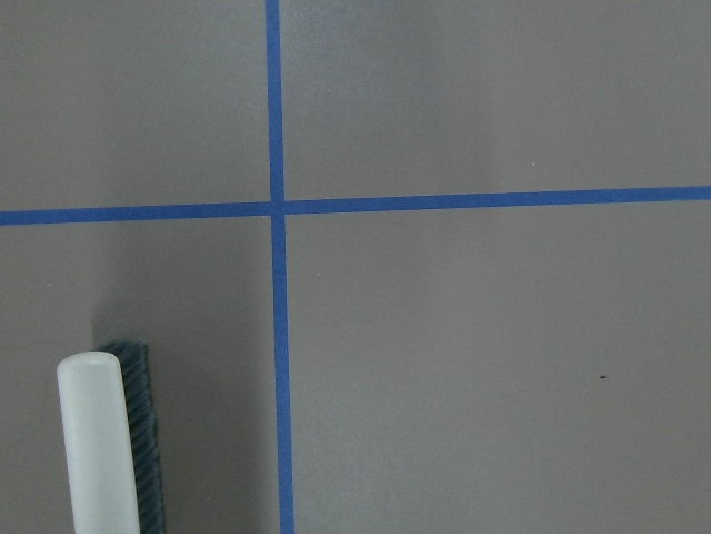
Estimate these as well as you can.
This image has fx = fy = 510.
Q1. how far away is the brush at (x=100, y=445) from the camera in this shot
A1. 30.3 cm.

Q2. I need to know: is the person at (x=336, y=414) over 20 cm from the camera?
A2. I can't find the person in this picture.

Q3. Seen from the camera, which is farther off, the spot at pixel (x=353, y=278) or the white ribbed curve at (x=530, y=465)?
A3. I can't spot any white ribbed curve.

